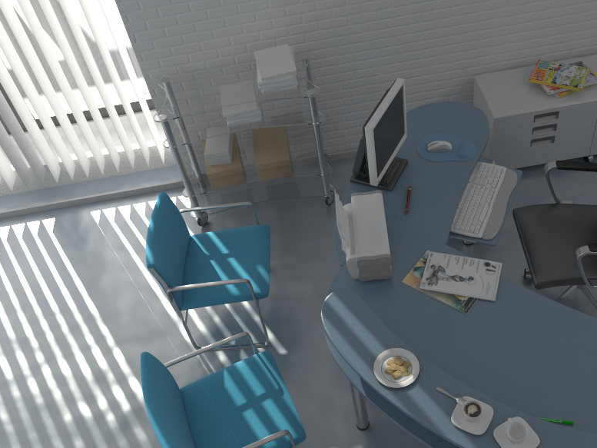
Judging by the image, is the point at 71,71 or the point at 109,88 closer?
the point at 71,71

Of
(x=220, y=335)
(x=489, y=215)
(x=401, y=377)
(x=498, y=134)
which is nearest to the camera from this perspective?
(x=401, y=377)

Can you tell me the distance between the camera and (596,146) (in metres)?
4.05

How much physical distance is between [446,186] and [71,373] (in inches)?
85.7

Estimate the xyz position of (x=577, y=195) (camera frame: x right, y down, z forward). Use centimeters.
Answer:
(165, -17, 397)

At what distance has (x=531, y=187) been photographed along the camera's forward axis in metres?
4.06

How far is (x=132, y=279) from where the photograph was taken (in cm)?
404

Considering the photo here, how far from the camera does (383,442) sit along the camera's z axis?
310cm

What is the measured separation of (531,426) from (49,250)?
321 cm

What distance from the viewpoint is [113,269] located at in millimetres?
4116

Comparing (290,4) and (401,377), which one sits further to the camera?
(290,4)

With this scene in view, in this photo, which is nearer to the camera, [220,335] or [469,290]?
[469,290]

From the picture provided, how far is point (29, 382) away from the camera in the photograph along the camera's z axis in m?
3.64

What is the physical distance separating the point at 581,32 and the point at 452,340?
7.94 feet

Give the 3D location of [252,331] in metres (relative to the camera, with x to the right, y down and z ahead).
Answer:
(-0.25, 0.58, 3.65)

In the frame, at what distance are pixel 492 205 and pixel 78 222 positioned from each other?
2.68 meters

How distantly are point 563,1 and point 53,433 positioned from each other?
142 inches

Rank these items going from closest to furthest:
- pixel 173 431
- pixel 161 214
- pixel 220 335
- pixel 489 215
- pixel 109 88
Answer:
pixel 173 431, pixel 489 215, pixel 161 214, pixel 220 335, pixel 109 88

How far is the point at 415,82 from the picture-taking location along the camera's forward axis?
13.7 feet

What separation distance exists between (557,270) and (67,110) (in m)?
3.36

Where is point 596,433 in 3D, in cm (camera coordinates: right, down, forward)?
(99, 70, 221)

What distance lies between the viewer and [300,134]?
4265 mm

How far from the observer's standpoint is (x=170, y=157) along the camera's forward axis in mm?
4655
